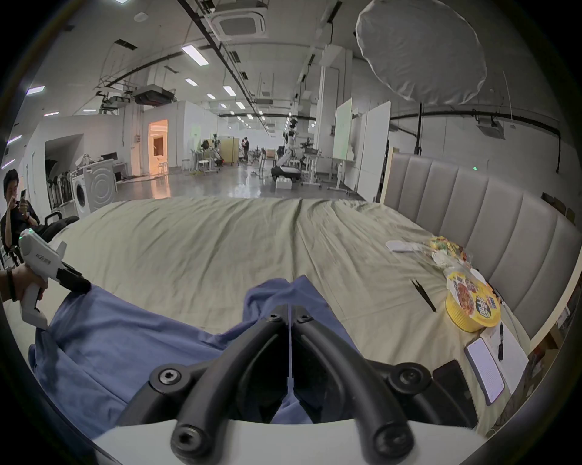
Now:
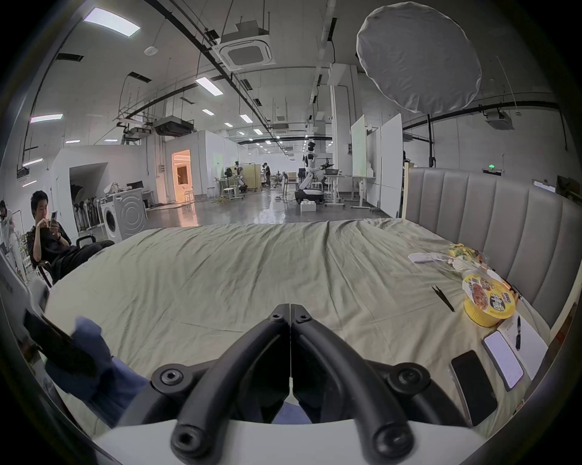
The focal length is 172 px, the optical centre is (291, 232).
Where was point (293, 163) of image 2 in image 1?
[274, 140]
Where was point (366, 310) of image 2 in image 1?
[336, 304]
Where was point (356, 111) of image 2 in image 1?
[345, 94]
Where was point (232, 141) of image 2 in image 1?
[213, 113]
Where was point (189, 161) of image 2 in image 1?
[166, 132]
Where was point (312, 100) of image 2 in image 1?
[301, 79]
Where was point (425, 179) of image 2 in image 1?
[410, 166]
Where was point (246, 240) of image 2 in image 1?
[209, 214]
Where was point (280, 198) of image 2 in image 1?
[256, 174]
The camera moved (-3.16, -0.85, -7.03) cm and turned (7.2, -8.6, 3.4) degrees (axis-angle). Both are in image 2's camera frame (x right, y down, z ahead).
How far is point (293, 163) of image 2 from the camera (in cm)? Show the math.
Match in image 1: (274, 140)
Lens distortion: too large to triangulate
Depth ≈ 695.9 cm
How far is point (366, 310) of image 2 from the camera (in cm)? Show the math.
Match in image 1: (336, 304)
Lens distortion: too large to triangulate
Depth ≈ 33.8 cm
